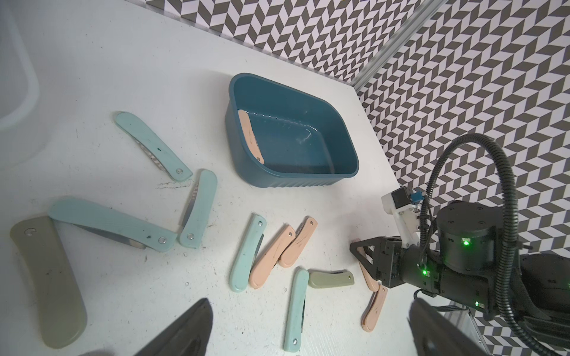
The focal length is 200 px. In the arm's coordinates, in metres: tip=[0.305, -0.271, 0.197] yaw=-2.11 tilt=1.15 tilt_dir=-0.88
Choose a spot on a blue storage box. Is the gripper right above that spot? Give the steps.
Blue storage box: pixel (297, 126)
Spot straight below the gripper: (204, 315)
Error right in the picture ≈ 0.108 m
Error up in the picture ≈ 0.339 m
Picture right, in the arm's axes = (cos(yaw), sin(yaw)) = (cos(-2.11), sin(-2.11)) = (-0.513, -0.858)
Picture up, in the arm's axes = (-sin(yaw), cos(yaw)) = (0.858, -0.513)
Move = error right · picture right + error up · picture up = 0.108 · (-0.513, -0.858) + 0.339 · (0.858, -0.513) = (0.235, -0.267) m
Target = tip + move = (0.305, -0.271) + (0.235, -0.267) = (0.540, -0.538) m
Length of the move = √(0.235² + (-0.267)²) = 0.356 m
Lined up (within 0.02 m)? 0.356 ≥ 0.02, so no
